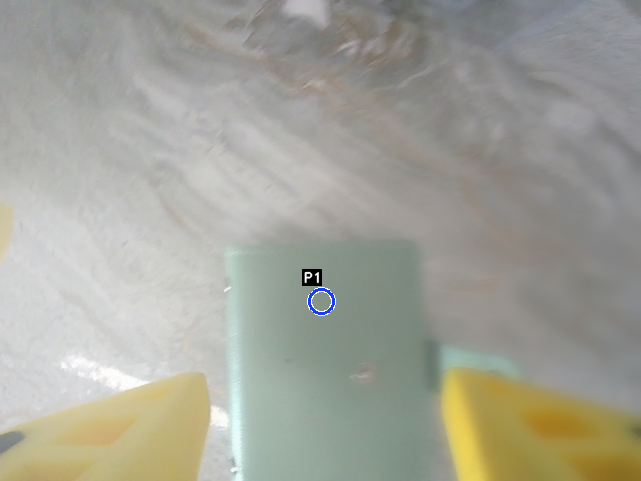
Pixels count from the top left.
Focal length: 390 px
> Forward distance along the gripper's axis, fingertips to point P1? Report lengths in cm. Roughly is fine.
Still 6 cm.
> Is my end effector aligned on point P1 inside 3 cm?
Yep.
